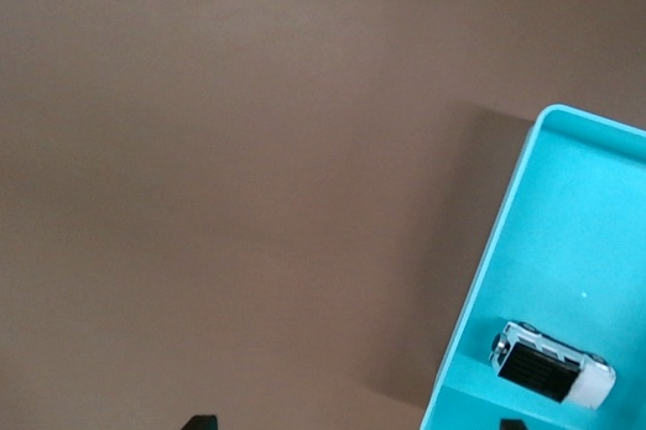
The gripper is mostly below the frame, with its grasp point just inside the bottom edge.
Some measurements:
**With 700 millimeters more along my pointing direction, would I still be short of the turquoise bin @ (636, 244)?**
no

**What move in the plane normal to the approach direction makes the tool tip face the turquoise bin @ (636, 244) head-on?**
258 millimeters to the right, 34 millimeters up

